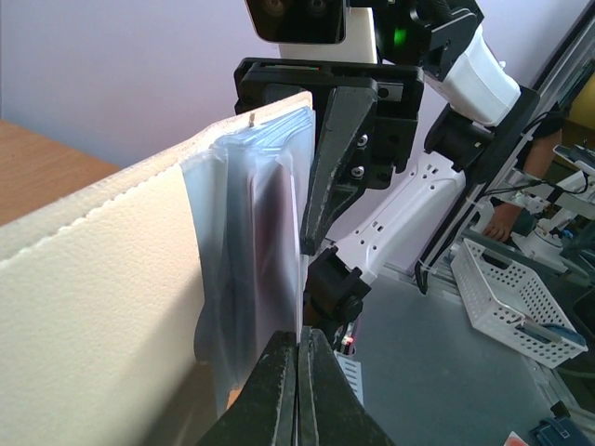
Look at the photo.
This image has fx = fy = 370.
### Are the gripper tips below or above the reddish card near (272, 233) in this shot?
Below.

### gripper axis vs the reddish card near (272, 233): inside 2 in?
Yes.

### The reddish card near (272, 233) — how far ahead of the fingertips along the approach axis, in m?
0.034

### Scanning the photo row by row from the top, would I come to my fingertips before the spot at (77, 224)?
No.

